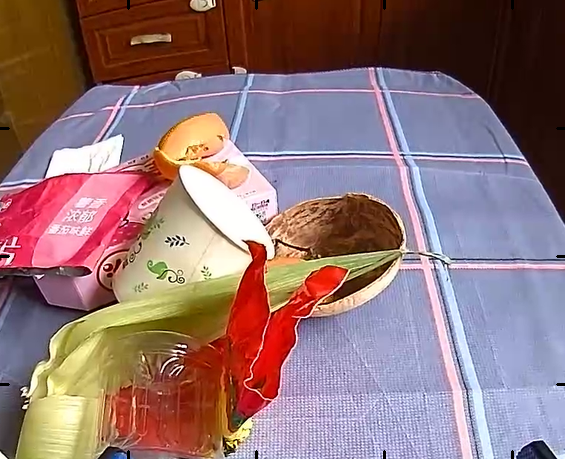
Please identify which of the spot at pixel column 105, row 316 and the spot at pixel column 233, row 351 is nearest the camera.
The spot at pixel column 233, row 351.

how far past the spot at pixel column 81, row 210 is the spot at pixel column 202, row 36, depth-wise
84.8 centimetres.

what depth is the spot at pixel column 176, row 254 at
23.2 centimetres.

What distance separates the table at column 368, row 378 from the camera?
23.4 centimetres.

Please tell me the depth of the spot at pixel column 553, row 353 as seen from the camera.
23.3 centimetres.

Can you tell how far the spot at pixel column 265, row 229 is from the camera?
26.9 centimetres.

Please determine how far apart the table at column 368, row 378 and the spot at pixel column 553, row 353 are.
11.7 centimetres.

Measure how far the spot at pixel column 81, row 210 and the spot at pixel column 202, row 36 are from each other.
98.9 centimetres.

